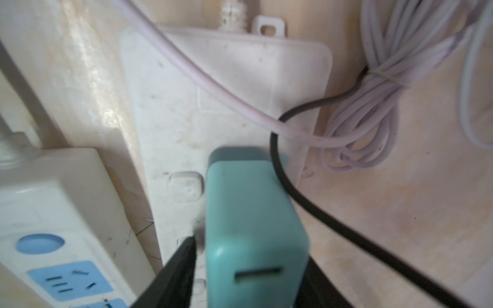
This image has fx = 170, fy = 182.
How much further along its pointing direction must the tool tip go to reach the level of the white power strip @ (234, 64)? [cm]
0.7 cm.

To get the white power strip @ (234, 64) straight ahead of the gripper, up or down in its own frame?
Up.

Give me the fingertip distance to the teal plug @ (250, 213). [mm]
59 mm.

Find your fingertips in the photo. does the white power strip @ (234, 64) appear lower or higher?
Higher.

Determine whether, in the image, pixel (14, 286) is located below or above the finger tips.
Below.

